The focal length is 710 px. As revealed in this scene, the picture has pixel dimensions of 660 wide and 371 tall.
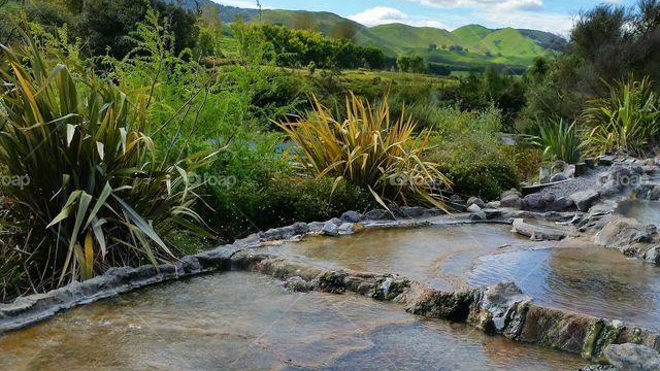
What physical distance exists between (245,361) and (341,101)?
43.3ft

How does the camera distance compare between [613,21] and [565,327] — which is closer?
[565,327]

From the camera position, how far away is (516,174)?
9484 mm

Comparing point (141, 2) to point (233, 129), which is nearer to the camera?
point (233, 129)

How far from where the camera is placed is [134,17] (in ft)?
83.2

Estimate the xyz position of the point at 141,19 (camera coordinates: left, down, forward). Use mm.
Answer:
(6774, -6041, 26334)

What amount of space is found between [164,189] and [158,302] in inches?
46.8

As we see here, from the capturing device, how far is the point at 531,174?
11.2 meters

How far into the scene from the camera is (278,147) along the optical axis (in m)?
8.53

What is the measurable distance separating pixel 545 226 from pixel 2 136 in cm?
491

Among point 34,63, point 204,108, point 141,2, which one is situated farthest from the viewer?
point 141,2

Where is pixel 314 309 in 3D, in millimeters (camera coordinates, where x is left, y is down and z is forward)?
(94, 768, 4505)

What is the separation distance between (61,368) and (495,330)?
7.47 ft

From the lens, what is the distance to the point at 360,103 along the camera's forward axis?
7998 mm

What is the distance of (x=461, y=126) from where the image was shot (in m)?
12.3

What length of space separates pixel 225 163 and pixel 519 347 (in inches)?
149

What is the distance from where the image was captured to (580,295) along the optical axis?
15.0ft

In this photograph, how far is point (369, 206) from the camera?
7.55m

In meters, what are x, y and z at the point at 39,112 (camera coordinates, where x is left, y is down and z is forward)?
(1.87, -0.48, 4.81)

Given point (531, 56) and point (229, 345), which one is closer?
point (229, 345)

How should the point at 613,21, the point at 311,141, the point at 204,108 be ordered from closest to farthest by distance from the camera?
the point at 204,108, the point at 311,141, the point at 613,21

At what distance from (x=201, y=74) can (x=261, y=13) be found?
110 centimetres

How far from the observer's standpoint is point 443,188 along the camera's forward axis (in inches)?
333
